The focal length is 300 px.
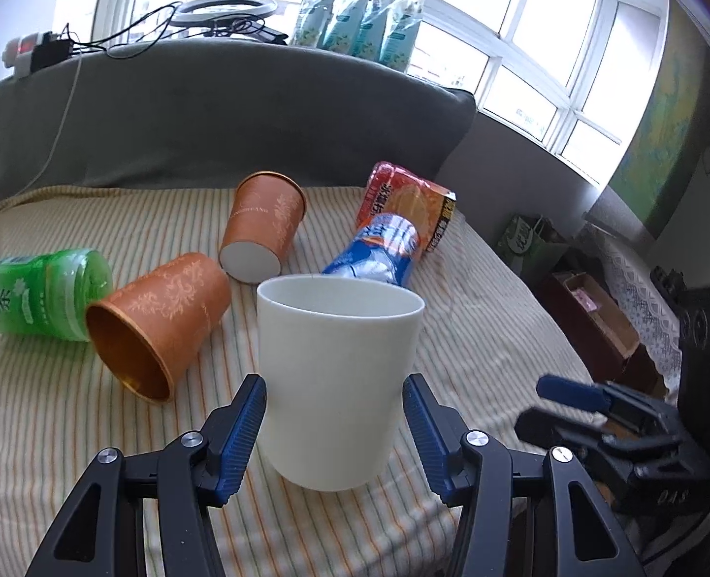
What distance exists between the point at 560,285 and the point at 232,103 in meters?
0.755

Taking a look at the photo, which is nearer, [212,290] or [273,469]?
[273,469]

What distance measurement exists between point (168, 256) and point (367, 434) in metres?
0.234

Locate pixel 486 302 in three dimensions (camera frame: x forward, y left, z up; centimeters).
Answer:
(32.2, -15.0, -1.5)

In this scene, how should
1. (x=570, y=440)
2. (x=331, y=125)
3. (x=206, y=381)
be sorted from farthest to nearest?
(x=331, y=125) → (x=206, y=381) → (x=570, y=440)

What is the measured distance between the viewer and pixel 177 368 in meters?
0.132

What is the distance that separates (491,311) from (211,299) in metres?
0.278

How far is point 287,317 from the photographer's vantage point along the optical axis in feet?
0.332

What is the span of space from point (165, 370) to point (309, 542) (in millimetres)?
118

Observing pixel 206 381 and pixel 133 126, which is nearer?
pixel 206 381

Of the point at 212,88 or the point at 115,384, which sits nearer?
the point at 115,384

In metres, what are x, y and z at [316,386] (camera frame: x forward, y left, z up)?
(0.103, 0.013, -0.035)

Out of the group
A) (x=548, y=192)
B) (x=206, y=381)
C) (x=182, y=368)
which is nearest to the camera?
(x=182, y=368)

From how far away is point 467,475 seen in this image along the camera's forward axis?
0.065 m

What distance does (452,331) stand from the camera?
271 millimetres

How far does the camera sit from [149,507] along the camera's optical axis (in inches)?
3.98

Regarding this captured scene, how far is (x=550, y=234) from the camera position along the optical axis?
29.21 inches

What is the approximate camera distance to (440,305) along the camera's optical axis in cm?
29.5

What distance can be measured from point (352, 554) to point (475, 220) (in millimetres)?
671

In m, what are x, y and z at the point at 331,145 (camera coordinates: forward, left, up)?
(0.422, 0.033, 0.216)

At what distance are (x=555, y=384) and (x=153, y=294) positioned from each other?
0.257m

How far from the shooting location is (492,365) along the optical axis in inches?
10.08

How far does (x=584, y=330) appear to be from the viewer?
0.547m
